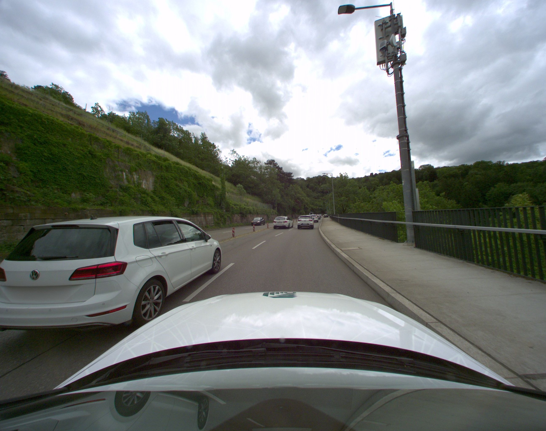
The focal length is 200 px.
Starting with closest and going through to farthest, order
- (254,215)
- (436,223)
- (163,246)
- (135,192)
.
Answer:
(163,246) < (436,223) < (135,192) < (254,215)

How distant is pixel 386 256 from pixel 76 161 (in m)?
17.4

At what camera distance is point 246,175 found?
6524cm

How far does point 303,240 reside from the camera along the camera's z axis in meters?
12.5

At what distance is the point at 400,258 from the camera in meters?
5.80

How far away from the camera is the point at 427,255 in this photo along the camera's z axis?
19.3ft

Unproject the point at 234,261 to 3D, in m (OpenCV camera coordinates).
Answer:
(-1.41, 1.57, 6.82)

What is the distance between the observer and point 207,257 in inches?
195

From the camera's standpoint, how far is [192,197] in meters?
22.5

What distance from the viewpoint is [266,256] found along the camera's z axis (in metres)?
7.77

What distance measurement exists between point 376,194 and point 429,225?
33512 mm

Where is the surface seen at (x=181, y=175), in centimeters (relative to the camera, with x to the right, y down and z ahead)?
(-1096, -442, 2348)

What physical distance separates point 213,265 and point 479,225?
625 cm

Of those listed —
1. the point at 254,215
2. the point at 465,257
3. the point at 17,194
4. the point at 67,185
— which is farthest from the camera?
the point at 254,215

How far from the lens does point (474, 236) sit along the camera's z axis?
4.87 metres

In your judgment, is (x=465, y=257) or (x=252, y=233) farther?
(x=252, y=233)

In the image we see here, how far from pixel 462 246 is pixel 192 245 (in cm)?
658

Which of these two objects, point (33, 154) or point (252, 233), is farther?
point (252, 233)

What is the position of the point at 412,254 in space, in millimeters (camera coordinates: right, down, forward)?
(4050, 1192, 6118)

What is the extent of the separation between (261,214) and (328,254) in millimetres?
38518

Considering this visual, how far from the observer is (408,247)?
7.16 meters

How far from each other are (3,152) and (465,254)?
1909 centimetres

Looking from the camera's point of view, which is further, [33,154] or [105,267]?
[33,154]
